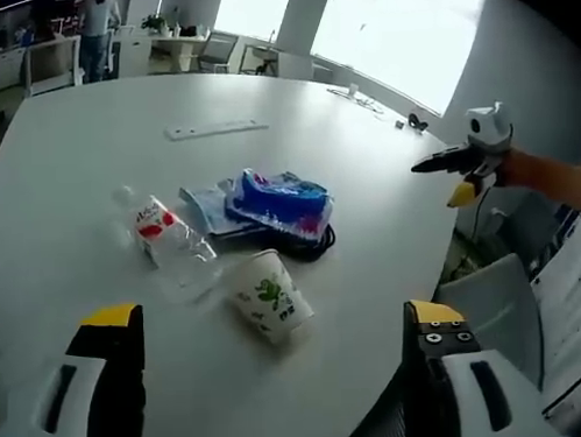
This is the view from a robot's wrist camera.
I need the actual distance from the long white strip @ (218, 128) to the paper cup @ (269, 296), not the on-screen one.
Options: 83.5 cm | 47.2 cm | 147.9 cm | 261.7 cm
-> 47.2 cm
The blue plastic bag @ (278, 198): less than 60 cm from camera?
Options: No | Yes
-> Yes
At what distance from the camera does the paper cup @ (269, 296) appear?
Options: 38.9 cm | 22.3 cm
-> 22.3 cm
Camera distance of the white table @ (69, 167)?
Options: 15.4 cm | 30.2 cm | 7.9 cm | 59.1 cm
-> 30.2 cm
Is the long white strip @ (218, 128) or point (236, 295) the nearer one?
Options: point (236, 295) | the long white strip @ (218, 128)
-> point (236, 295)
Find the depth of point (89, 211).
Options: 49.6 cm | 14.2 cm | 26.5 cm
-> 26.5 cm
